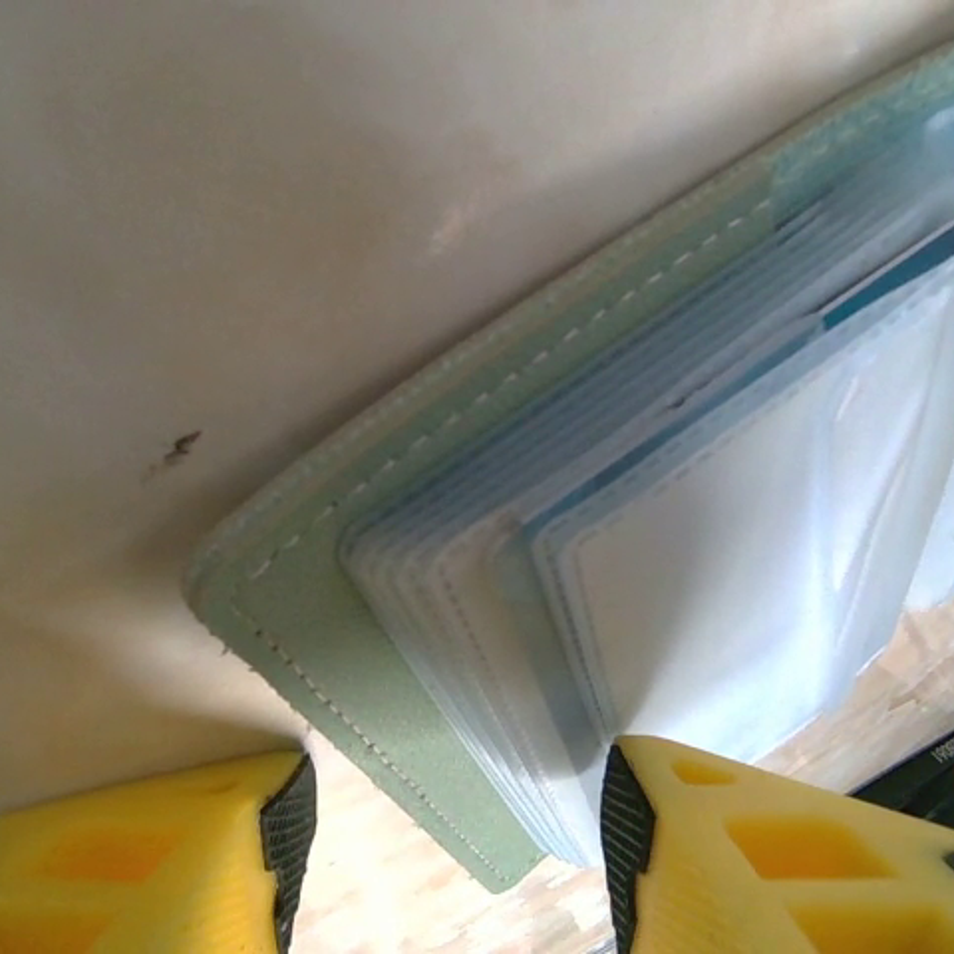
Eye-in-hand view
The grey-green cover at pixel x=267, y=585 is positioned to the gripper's left.
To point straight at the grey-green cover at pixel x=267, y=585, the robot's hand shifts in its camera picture up.
